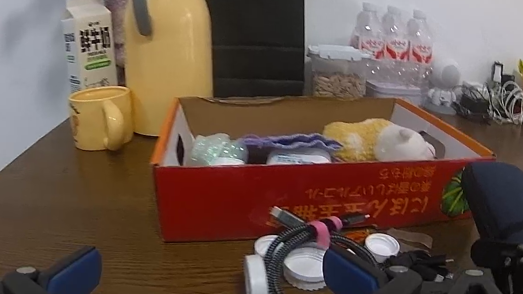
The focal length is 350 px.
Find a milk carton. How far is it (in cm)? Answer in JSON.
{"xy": [88, 42], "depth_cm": 55.0}
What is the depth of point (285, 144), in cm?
33.6
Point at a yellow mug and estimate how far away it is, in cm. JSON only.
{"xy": [98, 124], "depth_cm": 46.7}
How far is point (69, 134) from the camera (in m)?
0.558
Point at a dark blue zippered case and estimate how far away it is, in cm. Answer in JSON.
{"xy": [504, 201], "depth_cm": 17.1}
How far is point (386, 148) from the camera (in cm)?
34.4
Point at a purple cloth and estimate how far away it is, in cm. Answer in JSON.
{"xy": [289, 142], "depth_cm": 33.7}
